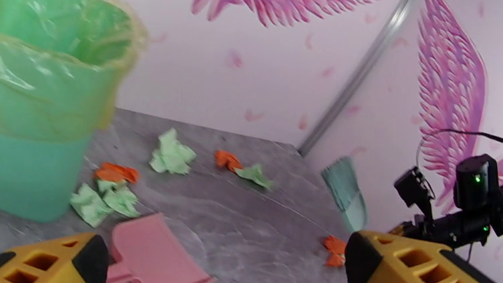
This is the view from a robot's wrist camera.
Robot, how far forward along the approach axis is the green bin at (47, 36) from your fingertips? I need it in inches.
~11.4 inches
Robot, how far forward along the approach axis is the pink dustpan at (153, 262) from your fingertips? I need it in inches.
~6.2 inches
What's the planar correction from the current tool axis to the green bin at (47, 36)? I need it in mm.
Left: 267 millimetres and up: 29 millimetres
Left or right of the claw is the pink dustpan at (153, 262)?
Left
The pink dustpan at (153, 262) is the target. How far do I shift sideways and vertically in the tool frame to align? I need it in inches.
Left: 4.5 inches and down: 10.8 inches
